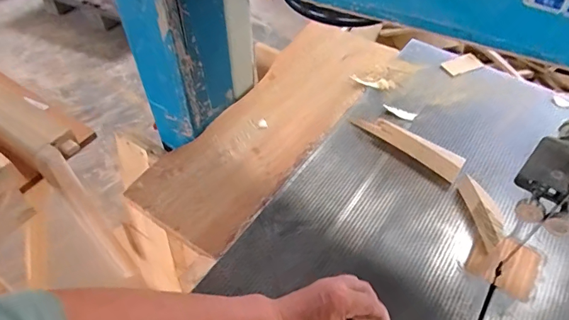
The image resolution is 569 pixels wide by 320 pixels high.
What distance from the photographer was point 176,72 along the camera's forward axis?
60.9 cm

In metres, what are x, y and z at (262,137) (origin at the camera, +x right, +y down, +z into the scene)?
(-0.039, -0.040, 0.711)

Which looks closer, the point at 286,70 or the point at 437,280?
the point at 437,280

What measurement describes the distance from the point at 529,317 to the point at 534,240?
11.8 centimetres

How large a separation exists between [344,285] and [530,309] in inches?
10.65

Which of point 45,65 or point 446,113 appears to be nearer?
point 446,113

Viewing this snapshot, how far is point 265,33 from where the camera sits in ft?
7.36

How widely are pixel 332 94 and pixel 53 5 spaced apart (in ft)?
5.42

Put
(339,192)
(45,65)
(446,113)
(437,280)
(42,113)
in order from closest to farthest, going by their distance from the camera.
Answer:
(437,280) → (339,192) → (446,113) → (42,113) → (45,65)

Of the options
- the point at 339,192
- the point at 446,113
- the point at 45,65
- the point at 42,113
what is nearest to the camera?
the point at 339,192

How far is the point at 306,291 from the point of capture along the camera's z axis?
483mm

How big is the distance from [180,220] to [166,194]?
51 mm

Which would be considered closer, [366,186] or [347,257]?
[347,257]

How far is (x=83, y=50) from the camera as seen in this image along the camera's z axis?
6.340 feet

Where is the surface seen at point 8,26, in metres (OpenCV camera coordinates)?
(-1.297, -0.628, 1.934)

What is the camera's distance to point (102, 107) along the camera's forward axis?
178.8cm

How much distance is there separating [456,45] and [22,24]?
1.87 meters

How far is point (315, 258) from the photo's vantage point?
1.880 ft

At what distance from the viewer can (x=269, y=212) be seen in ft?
2.04

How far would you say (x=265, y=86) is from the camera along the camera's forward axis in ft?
2.61

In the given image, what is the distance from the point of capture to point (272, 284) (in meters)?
0.56

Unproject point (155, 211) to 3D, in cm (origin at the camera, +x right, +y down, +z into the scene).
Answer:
(-19.4, 7.8, 61.8)

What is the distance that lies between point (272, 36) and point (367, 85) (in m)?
1.58
